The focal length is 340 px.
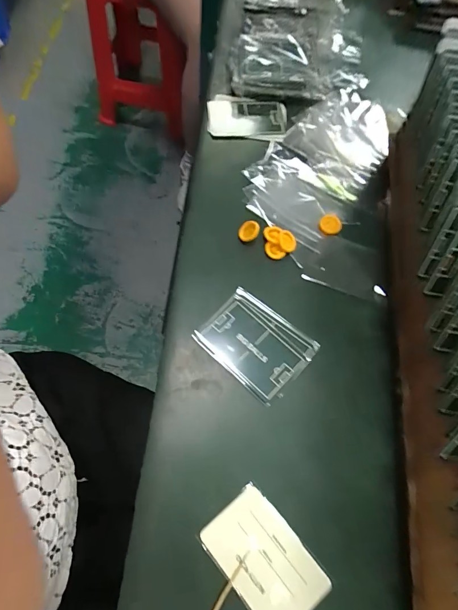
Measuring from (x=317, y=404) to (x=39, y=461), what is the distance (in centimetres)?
26.8

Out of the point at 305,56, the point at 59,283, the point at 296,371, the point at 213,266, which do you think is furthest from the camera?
the point at 59,283

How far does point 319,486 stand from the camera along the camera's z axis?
0.254 m

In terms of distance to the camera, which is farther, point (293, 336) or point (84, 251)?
point (84, 251)

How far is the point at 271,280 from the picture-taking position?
0.329 meters

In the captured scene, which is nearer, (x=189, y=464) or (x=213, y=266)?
(x=189, y=464)

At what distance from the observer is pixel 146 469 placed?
251 millimetres

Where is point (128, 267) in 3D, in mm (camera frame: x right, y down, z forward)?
(-387, -134, 1297)

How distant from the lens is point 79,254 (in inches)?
47.39

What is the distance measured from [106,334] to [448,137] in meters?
0.993

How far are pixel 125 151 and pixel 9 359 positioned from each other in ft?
4.110

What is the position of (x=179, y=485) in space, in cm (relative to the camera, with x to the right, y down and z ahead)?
(-4.0, 14.5, 25.0)

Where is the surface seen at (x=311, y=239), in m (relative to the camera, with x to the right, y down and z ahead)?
(0.081, -0.061, 0.351)

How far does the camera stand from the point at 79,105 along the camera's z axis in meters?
1.531

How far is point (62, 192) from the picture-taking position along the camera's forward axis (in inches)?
52.17

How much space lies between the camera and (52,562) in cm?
28.3

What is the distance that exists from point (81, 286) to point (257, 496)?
1.060 meters

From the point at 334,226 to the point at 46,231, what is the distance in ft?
3.811

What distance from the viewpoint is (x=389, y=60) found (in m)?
0.538

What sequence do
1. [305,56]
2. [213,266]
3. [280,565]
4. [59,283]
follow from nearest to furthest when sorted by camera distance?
1. [280,565]
2. [213,266]
3. [305,56]
4. [59,283]

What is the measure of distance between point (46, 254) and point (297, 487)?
1210mm

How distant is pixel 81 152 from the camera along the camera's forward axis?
4.722 feet

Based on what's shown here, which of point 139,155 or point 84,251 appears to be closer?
point 84,251
